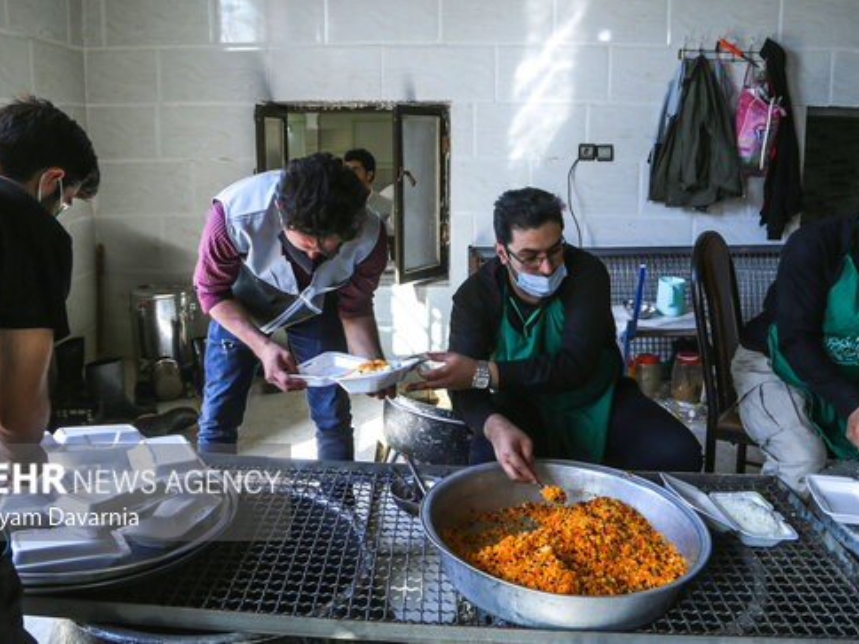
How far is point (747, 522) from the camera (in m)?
1.239
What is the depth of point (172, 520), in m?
1.155
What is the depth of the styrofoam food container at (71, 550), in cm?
107.1
